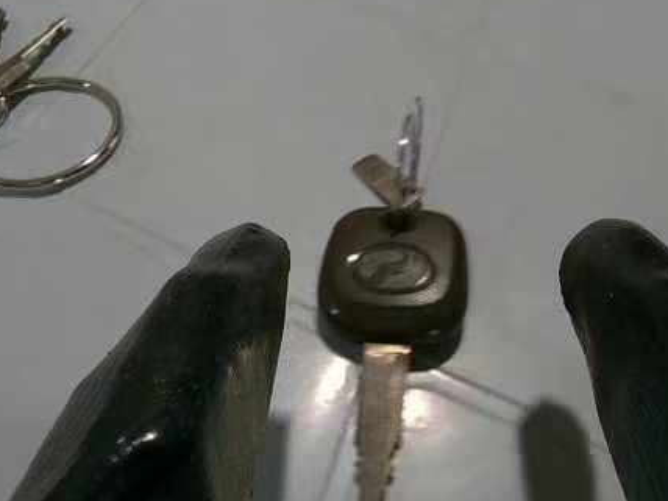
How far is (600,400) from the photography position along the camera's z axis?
0.290 ft

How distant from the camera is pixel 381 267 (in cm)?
14.3

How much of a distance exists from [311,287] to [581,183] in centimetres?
8.0

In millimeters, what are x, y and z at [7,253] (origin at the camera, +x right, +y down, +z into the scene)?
(-77, 0, 159)

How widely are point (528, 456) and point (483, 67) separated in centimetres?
12.2

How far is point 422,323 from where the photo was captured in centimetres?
13.7

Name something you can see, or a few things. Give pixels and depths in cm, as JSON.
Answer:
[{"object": "black-headed key", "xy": [390, 275], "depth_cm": 14.2}]

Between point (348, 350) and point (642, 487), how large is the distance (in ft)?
0.249

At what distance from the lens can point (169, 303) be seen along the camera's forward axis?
0.248 feet

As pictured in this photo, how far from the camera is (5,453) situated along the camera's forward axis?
13.1 cm

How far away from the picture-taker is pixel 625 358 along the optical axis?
0.251 ft

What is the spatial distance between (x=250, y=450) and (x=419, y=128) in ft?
0.397

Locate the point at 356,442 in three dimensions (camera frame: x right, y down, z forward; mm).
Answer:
(5, 38, 129)

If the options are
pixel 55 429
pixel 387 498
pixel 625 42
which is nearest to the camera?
pixel 55 429

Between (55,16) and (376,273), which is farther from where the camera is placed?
(55,16)

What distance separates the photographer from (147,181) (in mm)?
170

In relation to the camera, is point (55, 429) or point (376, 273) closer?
point (55, 429)

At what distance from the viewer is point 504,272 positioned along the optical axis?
0.497 ft
